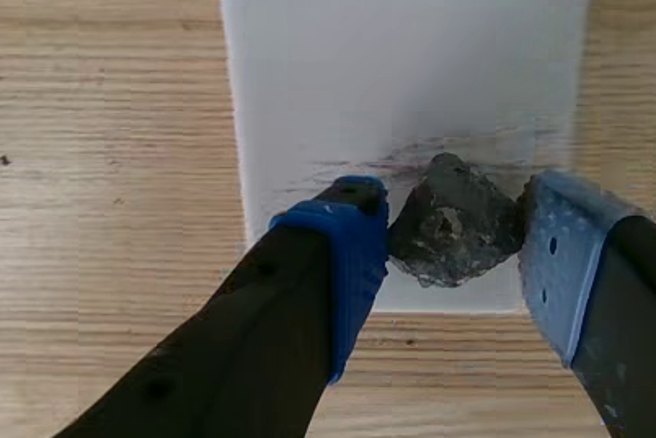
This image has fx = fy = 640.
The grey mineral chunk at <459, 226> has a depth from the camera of 12.4 centimetres.
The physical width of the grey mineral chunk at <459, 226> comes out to 2.3 centimetres.
